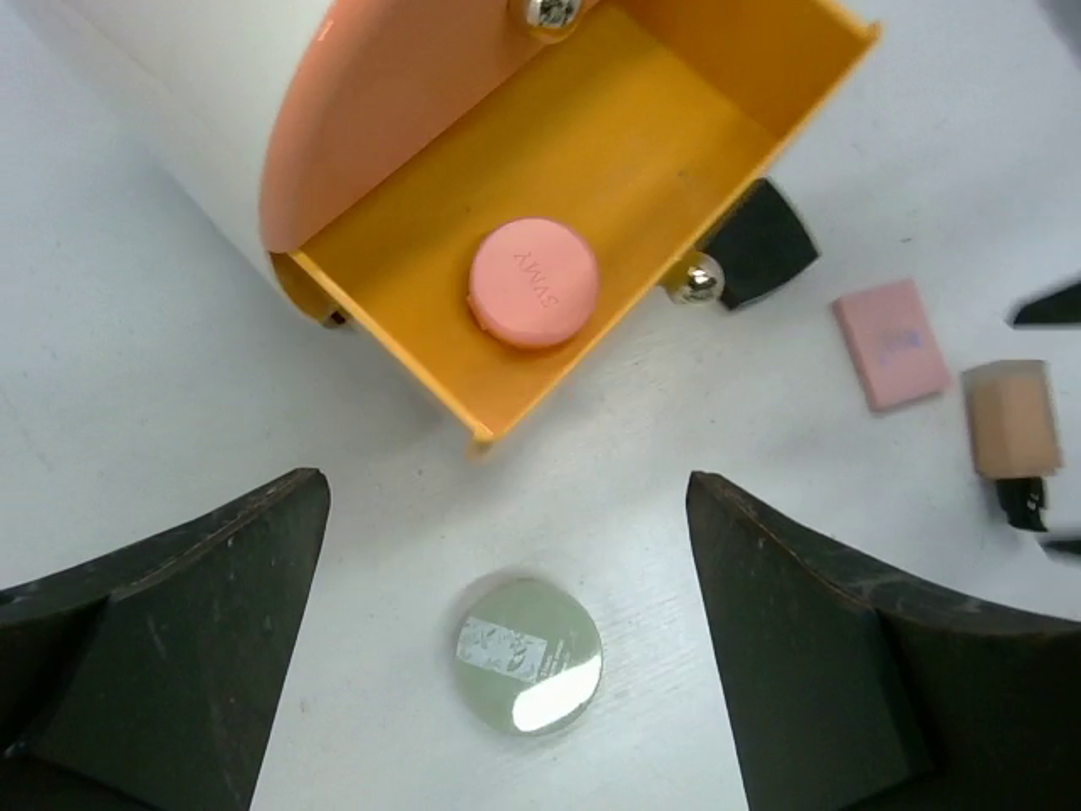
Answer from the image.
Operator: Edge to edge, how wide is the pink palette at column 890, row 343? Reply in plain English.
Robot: The pink palette at column 890, row 343 has a width of 0.054 m.
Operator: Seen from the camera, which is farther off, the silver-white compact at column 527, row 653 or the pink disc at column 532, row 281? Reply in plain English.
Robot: Given the silver-white compact at column 527, row 653 and the pink disc at column 532, row 281, the farther one from the lens is the silver-white compact.
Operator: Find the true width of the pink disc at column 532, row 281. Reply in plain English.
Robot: The breadth of the pink disc at column 532, row 281 is about 0.053 m.
